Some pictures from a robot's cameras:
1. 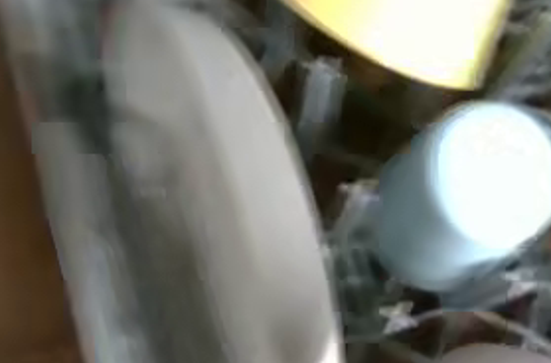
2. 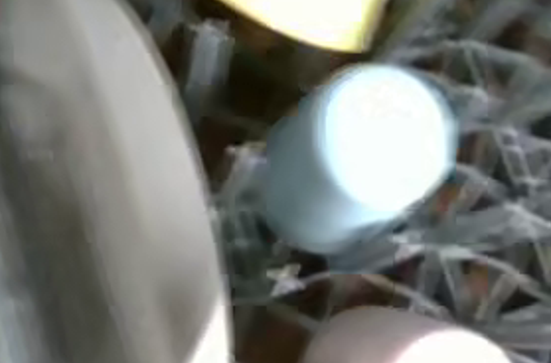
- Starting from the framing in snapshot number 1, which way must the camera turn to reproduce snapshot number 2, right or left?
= right
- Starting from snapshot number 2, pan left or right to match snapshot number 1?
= left
